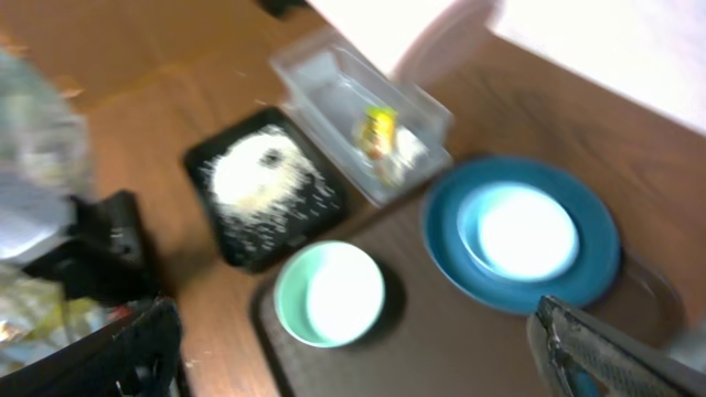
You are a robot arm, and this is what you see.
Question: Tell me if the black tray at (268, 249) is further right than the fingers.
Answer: no

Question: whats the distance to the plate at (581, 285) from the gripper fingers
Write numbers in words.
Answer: thirty-six centimetres

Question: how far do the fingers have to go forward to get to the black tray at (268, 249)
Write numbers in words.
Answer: thirty-five centimetres

